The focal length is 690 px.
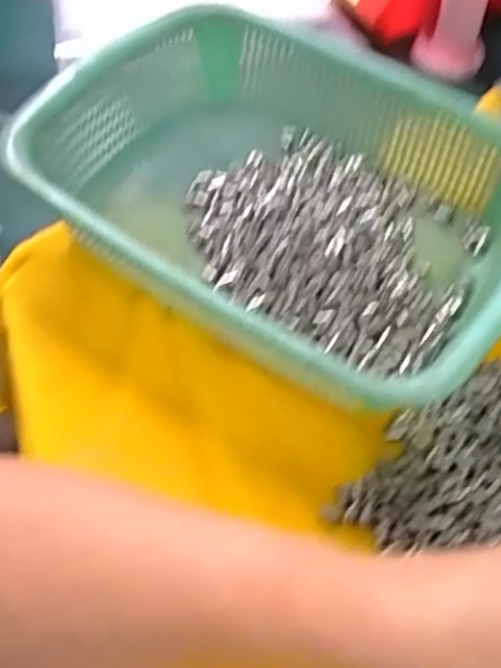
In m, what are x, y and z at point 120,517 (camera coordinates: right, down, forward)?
(-0.049, 0.069, 0.279)

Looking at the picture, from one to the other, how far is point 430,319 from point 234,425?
12.8 centimetres

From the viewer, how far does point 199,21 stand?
0.460m

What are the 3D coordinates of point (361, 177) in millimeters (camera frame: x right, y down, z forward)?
(77, -109, 464)

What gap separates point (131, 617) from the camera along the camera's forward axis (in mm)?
266

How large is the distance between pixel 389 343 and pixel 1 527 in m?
0.215

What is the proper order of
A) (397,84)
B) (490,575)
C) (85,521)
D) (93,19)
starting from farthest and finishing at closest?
(93,19)
(397,84)
(85,521)
(490,575)

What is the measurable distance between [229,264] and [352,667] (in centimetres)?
23.4

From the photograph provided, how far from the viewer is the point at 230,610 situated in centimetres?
26.1

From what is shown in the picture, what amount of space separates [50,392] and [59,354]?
2.3 centimetres

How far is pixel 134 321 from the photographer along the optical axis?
1.351 feet

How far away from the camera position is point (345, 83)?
1.497 ft

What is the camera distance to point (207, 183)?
1.523ft

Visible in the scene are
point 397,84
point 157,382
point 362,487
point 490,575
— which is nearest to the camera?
point 490,575

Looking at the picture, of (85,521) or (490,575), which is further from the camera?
(85,521)

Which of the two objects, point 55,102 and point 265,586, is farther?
point 55,102

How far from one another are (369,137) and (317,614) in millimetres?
321

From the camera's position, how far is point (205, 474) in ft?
1.234

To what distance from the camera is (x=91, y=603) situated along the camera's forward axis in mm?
267

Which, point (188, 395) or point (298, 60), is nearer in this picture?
point (188, 395)

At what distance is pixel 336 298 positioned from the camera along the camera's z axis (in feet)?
1.297

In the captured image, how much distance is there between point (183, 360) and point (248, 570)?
0.519 ft

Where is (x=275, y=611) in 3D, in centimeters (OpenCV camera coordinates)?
(1.0, 9.8, 25.9)
